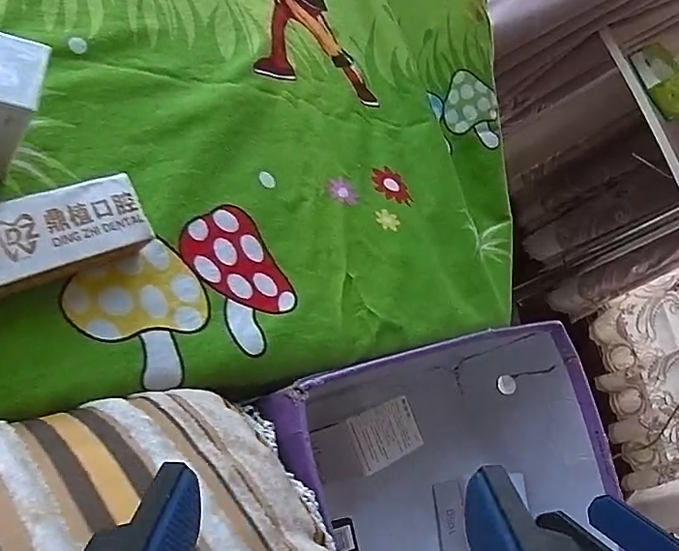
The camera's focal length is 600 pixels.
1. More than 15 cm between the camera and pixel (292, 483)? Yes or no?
Yes.
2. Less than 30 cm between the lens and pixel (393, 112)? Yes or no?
No.
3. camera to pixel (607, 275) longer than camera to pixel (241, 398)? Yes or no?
Yes.
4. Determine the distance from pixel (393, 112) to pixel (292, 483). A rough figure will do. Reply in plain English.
Straight line: 30 cm.
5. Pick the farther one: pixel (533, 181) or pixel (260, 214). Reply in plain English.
I think pixel (533, 181).
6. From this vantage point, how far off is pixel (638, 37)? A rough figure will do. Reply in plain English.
Estimated at 97 cm.
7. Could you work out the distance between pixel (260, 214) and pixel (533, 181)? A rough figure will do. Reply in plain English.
Around 160 cm.
